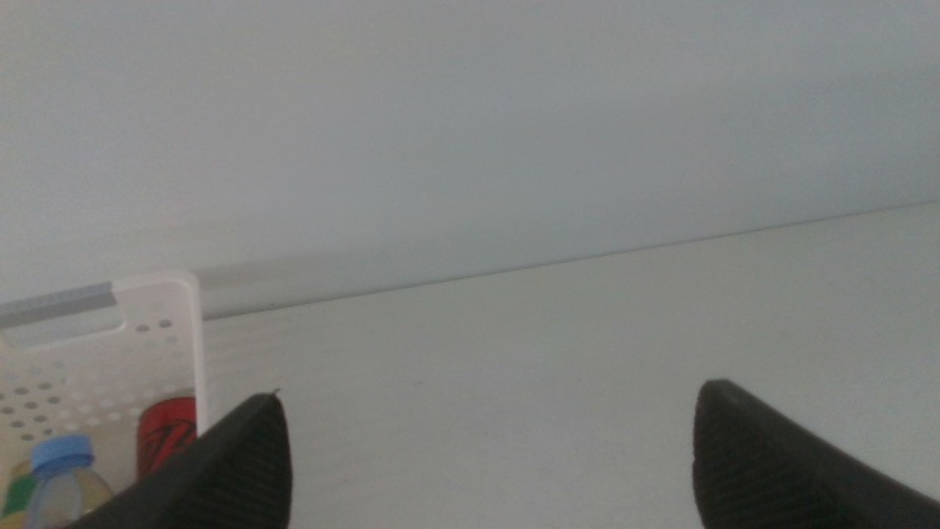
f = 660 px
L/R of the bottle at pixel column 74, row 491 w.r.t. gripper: Left.
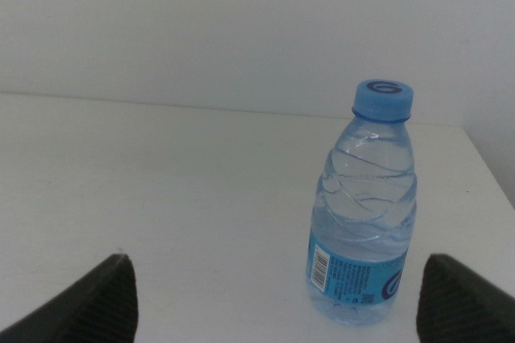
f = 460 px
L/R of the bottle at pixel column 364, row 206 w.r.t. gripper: Right.
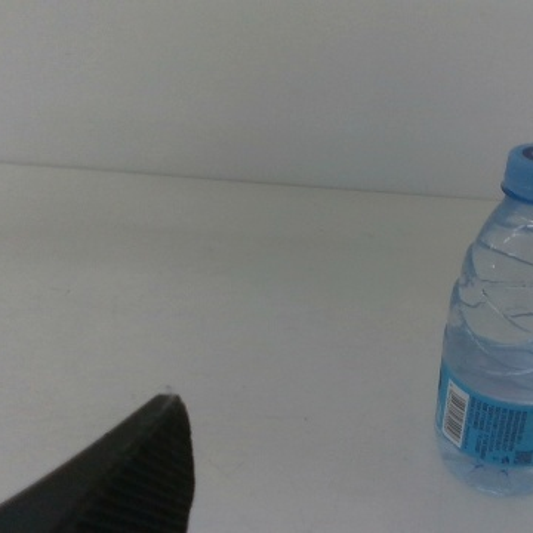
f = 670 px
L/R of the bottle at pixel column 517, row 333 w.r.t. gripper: Right.
